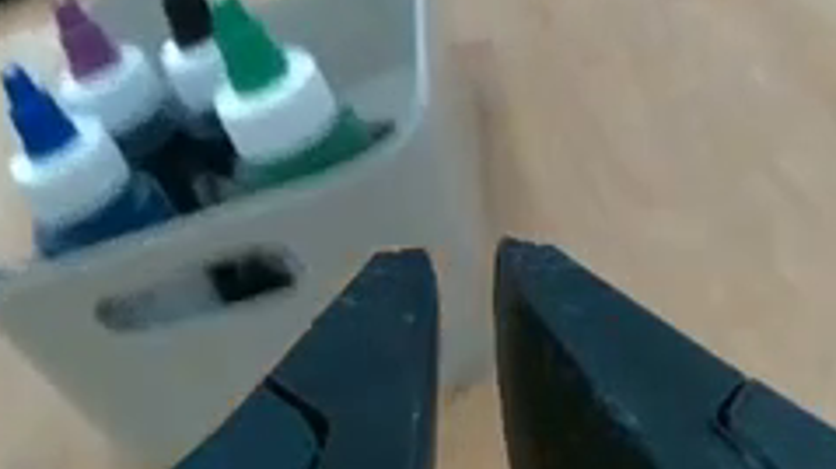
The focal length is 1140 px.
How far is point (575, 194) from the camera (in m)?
0.355
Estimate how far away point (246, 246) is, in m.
0.269
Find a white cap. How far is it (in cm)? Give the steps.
Position in the image: (281, 117)
Edge pixels: (228, 136), (326, 82)
Apparent span = sqrt((326 - 228)^2 + (136 - 82)^2) = 112 px
Actual span ≈ 2.6 cm
Depth = focal length * actual span / apparent span = 1140 * 2.6 / 112 = 26.5 cm
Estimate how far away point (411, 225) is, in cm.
27.5
